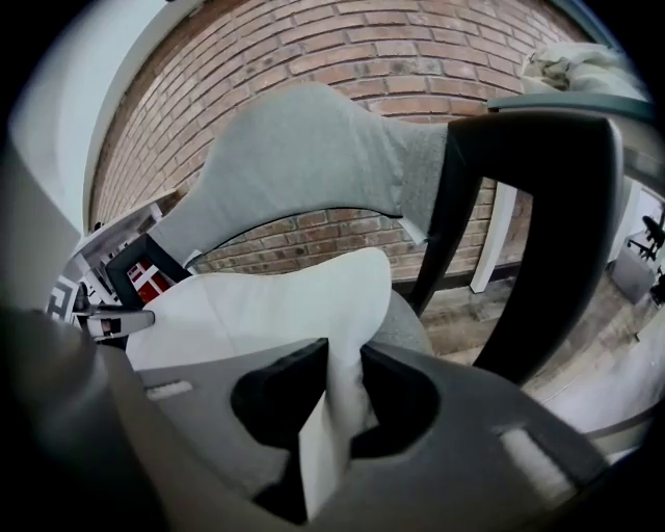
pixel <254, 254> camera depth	665 millimeters
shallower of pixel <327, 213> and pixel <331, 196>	Pixel <331, 196>
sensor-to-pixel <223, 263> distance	723 millimeters
